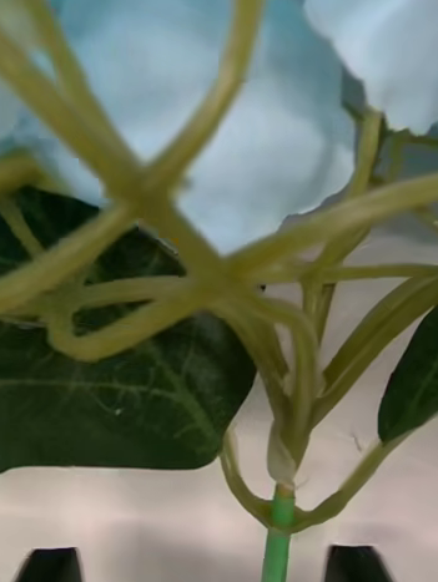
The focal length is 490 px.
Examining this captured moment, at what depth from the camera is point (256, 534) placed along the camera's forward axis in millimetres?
111

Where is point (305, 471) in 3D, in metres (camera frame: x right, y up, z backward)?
(0.019, -0.040, -0.107)

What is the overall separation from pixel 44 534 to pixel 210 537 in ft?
0.134

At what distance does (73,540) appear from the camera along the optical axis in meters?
0.114

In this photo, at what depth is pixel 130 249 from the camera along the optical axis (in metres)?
0.097

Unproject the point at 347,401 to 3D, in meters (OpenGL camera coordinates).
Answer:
(0.027, -0.024, -0.104)

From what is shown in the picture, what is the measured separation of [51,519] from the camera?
113mm

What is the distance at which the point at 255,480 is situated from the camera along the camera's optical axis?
10.9 cm

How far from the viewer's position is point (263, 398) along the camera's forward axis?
0.348ft

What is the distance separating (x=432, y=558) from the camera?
0.348 feet

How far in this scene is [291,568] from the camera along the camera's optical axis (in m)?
0.112

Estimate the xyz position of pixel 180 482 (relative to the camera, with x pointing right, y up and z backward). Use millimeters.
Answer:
(-9, -44, -109)

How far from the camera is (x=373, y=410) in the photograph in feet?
0.339

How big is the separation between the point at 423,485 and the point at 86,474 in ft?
0.245
